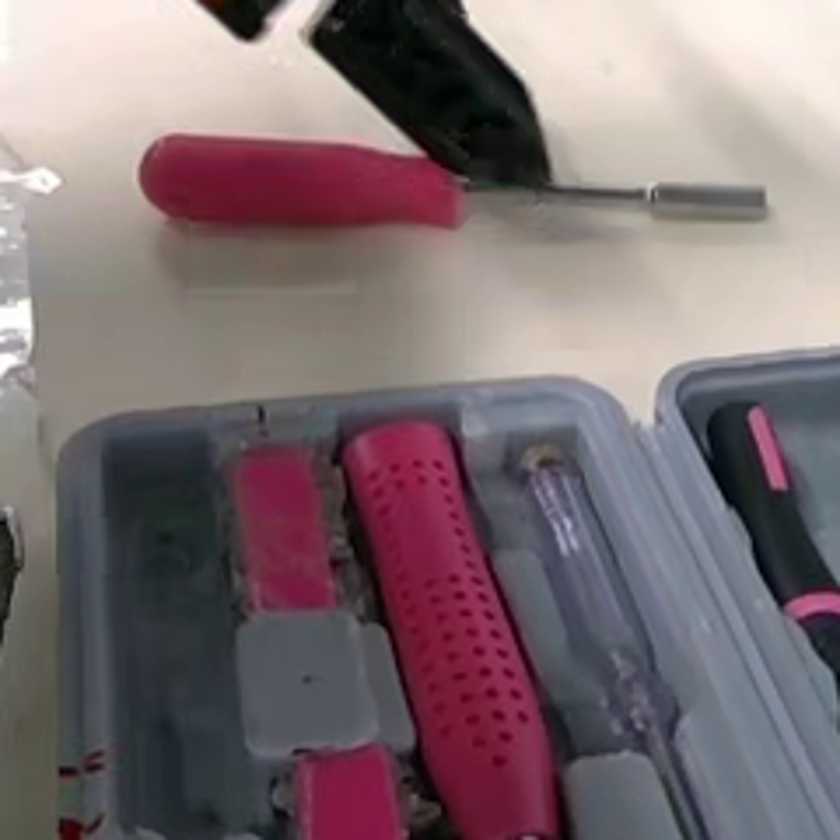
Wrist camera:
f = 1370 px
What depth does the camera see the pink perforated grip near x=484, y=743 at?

22.9 cm

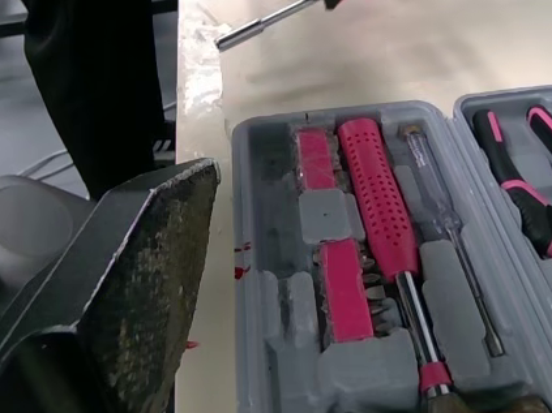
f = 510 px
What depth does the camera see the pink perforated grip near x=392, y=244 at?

23.0 cm

